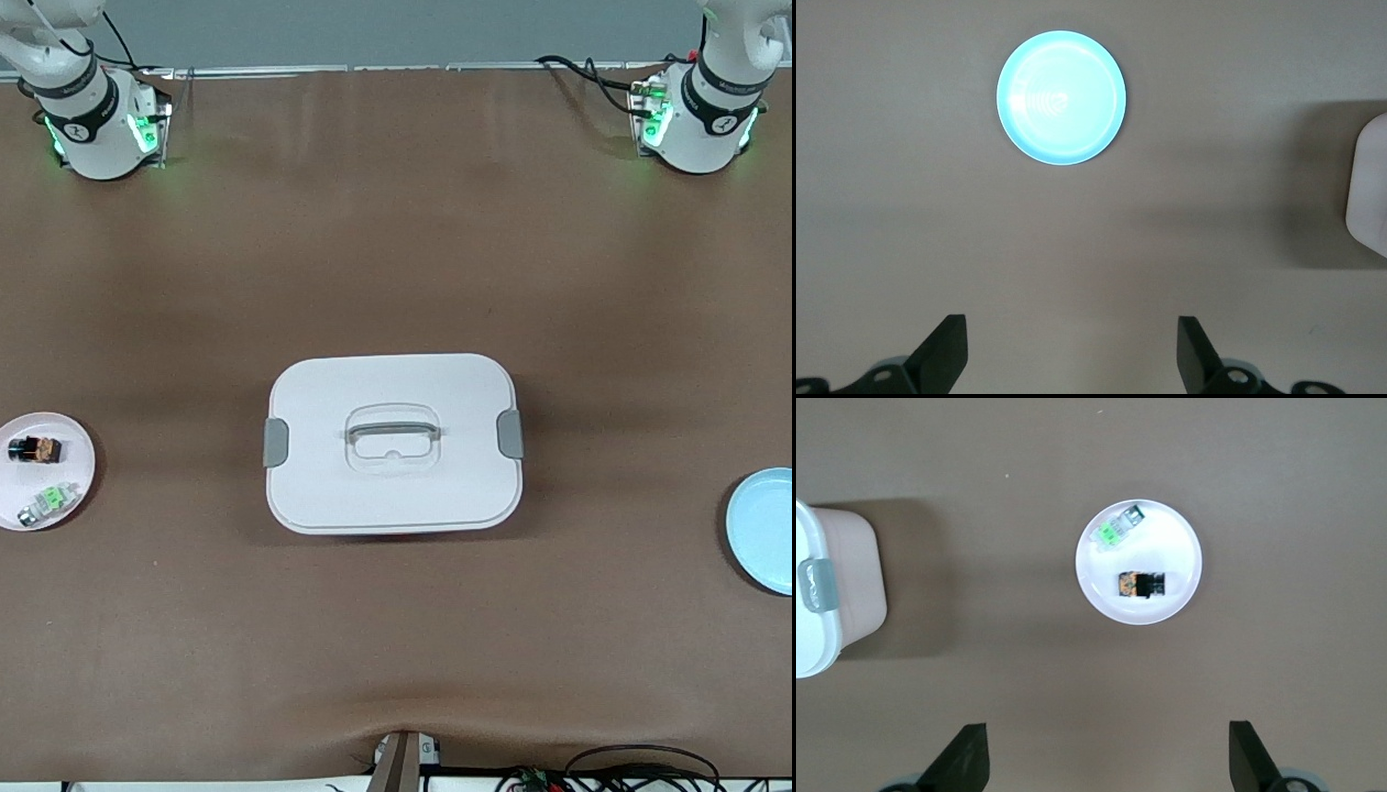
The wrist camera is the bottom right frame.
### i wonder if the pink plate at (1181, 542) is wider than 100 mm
Yes

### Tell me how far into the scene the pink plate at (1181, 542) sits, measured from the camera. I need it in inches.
23.8 in

